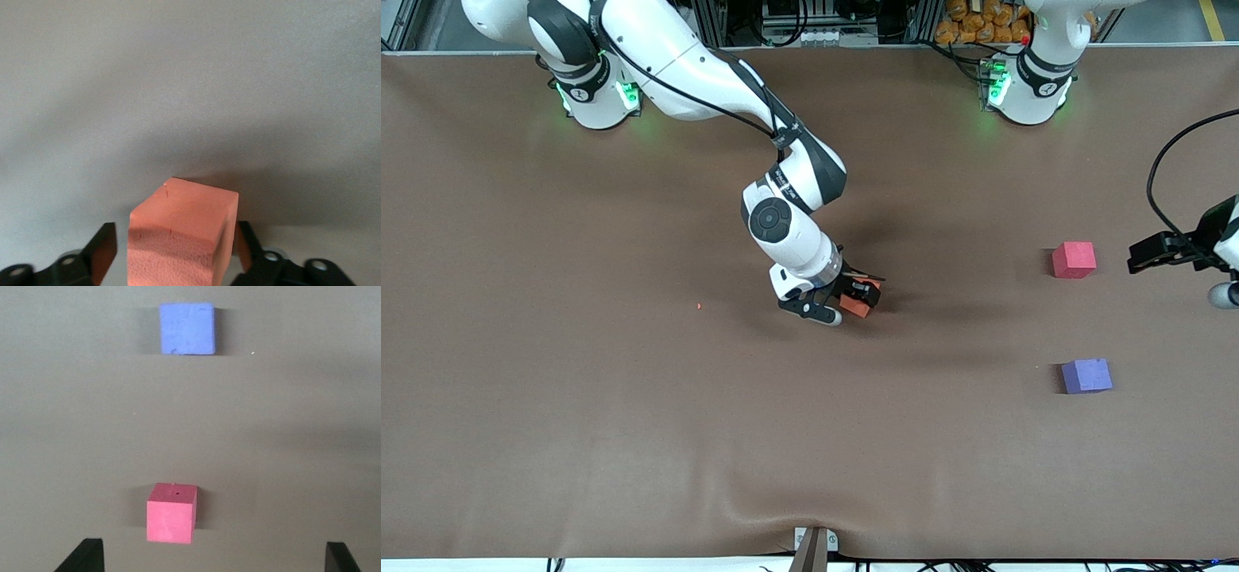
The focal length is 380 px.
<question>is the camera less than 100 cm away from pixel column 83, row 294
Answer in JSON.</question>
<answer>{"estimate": true}</answer>
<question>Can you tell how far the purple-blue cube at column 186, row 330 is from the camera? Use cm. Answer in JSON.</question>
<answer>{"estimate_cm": 44.5}</answer>
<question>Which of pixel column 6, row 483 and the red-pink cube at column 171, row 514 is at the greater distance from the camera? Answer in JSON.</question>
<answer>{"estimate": "pixel column 6, row 483"}</answer>
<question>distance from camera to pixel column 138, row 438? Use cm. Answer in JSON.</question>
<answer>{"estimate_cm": 54.9}</answer>
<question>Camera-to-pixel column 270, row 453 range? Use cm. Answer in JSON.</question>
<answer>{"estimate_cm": 53.2}</answer>
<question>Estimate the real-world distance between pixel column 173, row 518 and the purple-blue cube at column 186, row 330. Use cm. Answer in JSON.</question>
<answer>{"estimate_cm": 24.5}</answer>
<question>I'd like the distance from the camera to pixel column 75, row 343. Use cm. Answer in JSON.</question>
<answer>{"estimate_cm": 52.5}</answer>
